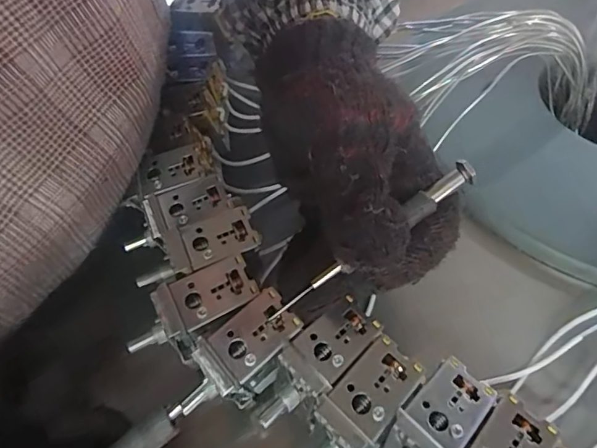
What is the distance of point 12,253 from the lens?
0.642 feet

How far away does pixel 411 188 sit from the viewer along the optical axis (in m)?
0.195

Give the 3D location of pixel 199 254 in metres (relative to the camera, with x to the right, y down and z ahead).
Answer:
(-0.041, 0.012, 0.220)

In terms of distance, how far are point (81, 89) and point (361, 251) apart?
130 millimetres

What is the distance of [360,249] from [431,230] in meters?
0.032

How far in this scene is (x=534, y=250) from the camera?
10.93 inches

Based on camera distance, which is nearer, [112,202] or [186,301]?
[186,301]

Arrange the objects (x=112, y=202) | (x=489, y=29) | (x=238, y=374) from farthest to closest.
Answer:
(x=489, y=29)
(x=112, y=202)
(x=238, y=374)

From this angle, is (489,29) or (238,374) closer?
(238,374)

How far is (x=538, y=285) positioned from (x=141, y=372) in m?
0.218

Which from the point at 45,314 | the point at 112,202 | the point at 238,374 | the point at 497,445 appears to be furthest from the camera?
the point at 45,314

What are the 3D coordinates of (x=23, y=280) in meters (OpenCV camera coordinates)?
(-0.106, 0.020, 0.210)

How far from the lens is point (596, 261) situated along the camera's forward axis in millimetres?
266

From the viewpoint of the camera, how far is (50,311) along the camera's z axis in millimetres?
260

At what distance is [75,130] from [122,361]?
12.4 centimetres

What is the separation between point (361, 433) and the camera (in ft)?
0.566

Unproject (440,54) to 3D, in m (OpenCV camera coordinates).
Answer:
(0.098, -0.116, 0.313)

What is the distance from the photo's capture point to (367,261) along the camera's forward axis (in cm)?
17.8

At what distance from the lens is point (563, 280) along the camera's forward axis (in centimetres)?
26.9

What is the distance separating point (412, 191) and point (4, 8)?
0.524 ft

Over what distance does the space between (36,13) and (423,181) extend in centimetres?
15.7

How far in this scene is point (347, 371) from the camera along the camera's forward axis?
18.6 cm

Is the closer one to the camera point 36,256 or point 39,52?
point 39,52
